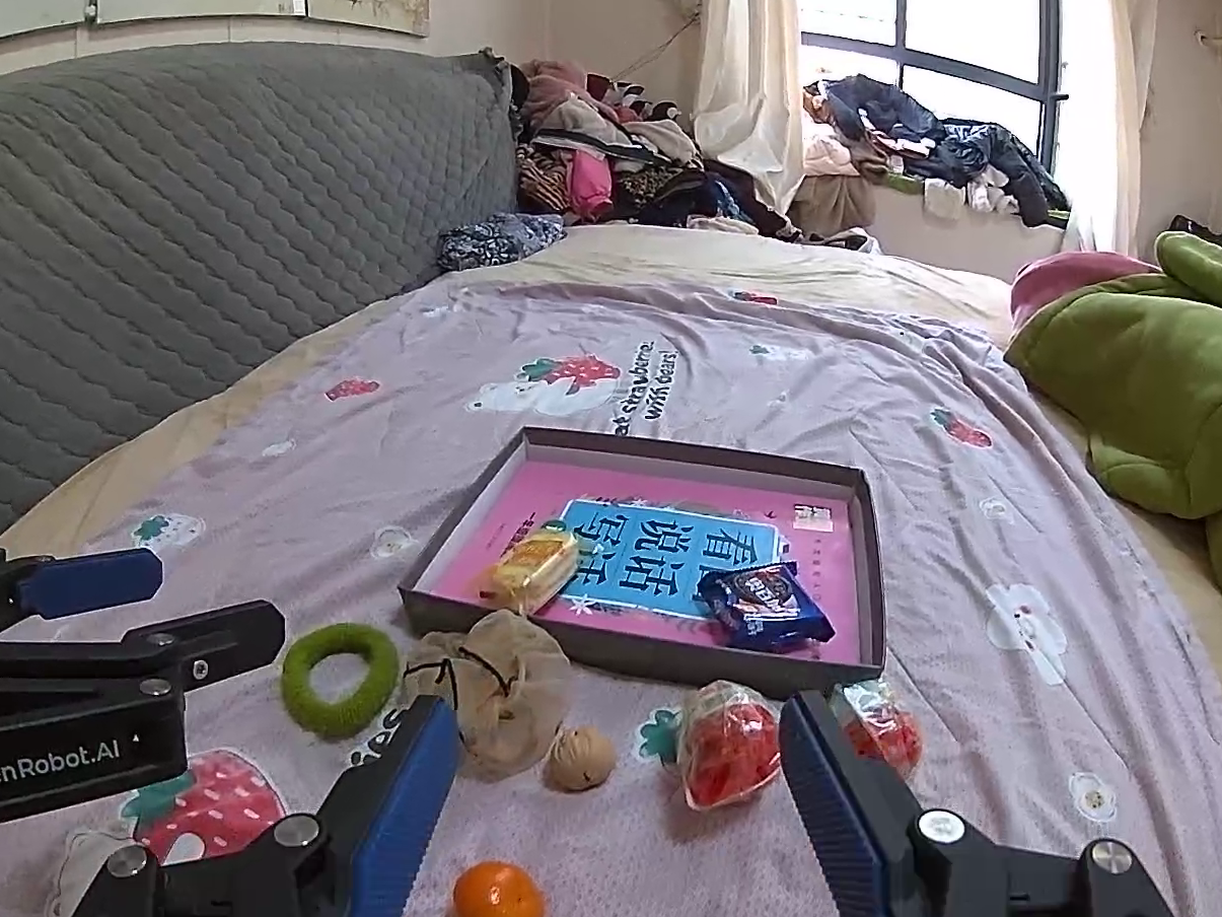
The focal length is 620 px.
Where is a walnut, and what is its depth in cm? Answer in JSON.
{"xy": [581, 756], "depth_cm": 27.9}
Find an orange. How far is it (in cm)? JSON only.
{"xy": [496, 906], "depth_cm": 21.4}
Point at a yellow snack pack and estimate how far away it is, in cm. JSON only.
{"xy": [534, 567], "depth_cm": 38.1}
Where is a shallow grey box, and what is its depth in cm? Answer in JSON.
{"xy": [872, 584], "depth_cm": 39.2}
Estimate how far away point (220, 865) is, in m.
0.067
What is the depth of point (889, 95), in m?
2.292
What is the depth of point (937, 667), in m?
0.351
